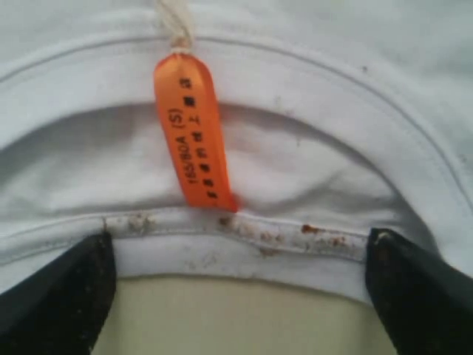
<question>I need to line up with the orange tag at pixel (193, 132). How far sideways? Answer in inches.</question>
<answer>Left 0.5 inches.</answer>
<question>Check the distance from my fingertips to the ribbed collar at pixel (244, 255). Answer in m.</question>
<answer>About 0.003 metres.</answer>
